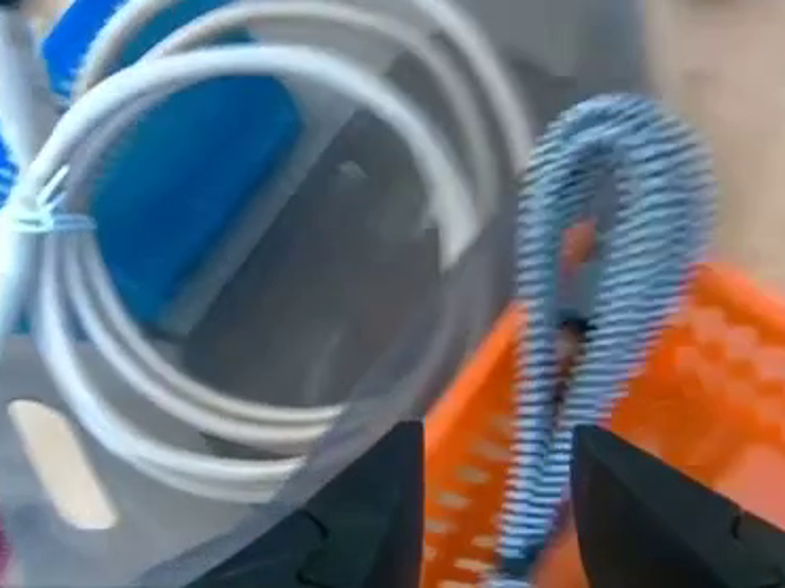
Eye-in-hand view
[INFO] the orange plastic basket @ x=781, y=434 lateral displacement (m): 0.06 right
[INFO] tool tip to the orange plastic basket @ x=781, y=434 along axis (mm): 37
